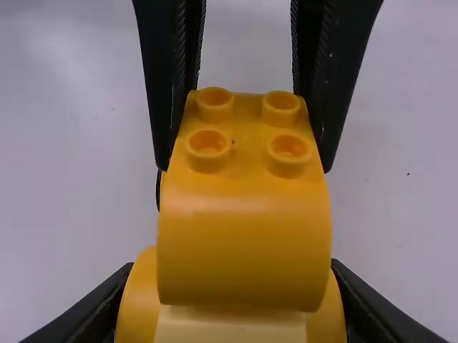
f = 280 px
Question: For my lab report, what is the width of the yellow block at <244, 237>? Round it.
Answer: About 4 cm across.

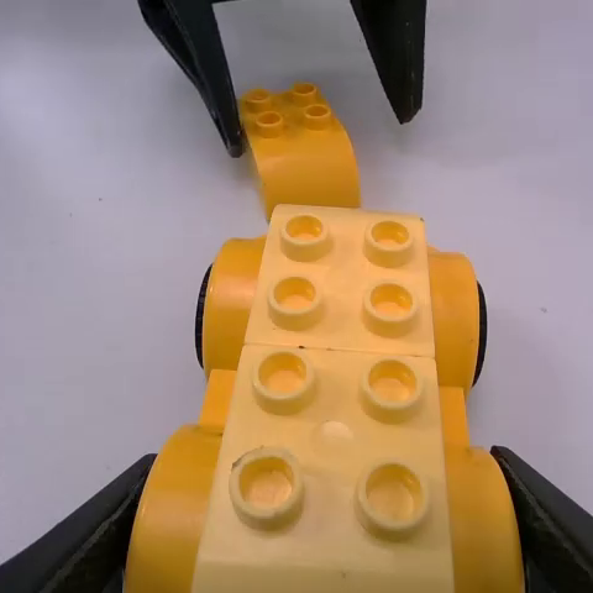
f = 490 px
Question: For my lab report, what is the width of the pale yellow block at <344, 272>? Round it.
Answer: About 3 cm across.

